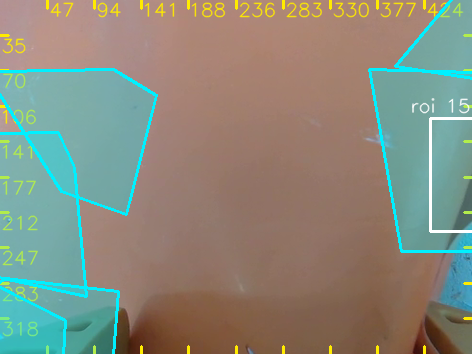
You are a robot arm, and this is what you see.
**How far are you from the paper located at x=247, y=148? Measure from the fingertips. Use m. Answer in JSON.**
{"estimate_m": 0.044}

